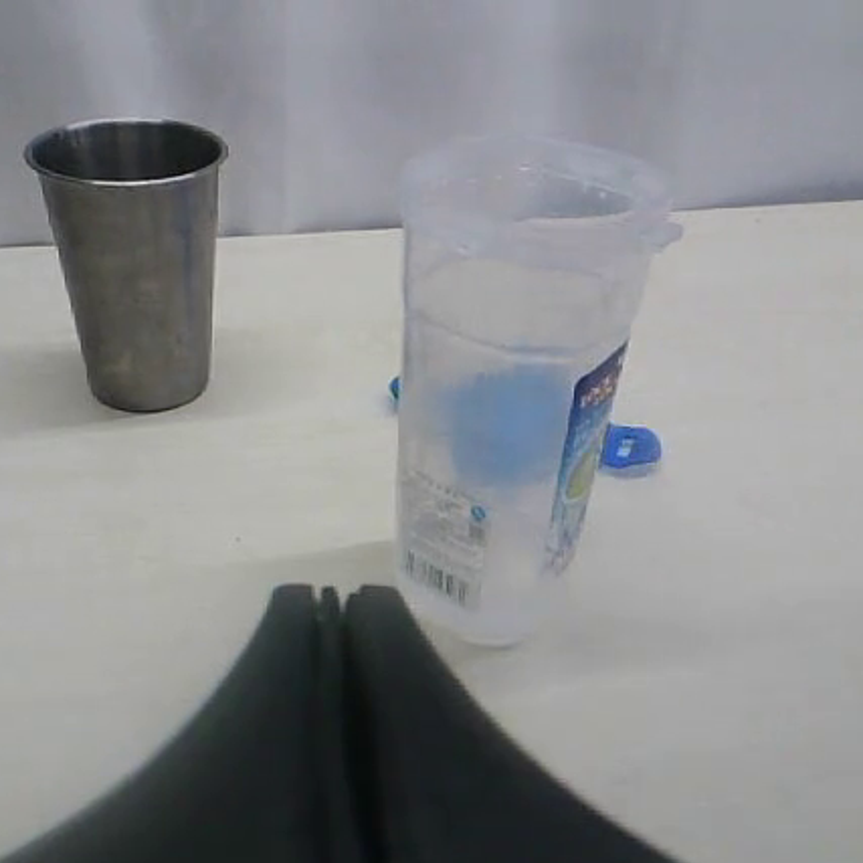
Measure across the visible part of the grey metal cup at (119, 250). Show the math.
True span ≈ 13.9 cm
Endpoints: (110, 405), (127, 121)
Apparent span = sqrt((127 - 110)^2 + (405 - 121)^2) = 285 px
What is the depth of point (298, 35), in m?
0.62
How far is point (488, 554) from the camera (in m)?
0.34
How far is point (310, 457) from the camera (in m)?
0.47
